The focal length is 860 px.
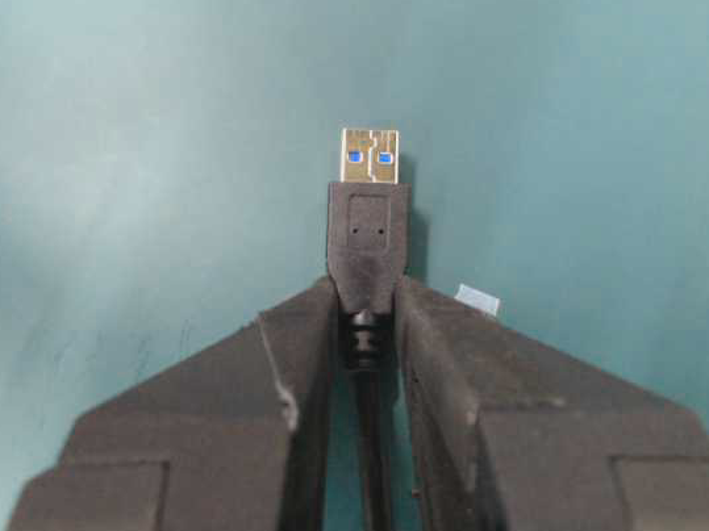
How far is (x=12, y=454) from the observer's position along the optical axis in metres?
0.145

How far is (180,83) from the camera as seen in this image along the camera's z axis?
6.21 inches

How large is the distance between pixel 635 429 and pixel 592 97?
0.312 ft

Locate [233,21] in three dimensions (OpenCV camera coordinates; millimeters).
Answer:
(-23, -46, 160)

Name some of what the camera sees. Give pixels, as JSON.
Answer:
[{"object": "small white scrap", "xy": [479, 299]}]

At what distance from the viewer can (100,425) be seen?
0.077 metres

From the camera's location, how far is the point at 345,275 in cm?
16.0

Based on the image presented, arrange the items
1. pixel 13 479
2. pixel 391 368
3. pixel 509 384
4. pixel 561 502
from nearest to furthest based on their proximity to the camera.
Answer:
pixel 561 502 → pixel 509 384 → pixel 13 479 → pixel 391 368

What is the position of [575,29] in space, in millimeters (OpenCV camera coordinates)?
(41, -44, 161)

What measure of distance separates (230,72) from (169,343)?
5.1cm

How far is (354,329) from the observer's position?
0.160 m

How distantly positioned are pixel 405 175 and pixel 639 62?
0.160ft

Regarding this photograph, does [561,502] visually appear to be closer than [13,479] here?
Yes

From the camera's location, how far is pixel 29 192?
15.3cm

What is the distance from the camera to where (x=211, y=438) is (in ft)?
0.247

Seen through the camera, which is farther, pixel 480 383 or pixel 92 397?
pixel 92 397

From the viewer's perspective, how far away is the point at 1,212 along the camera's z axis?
0.153m
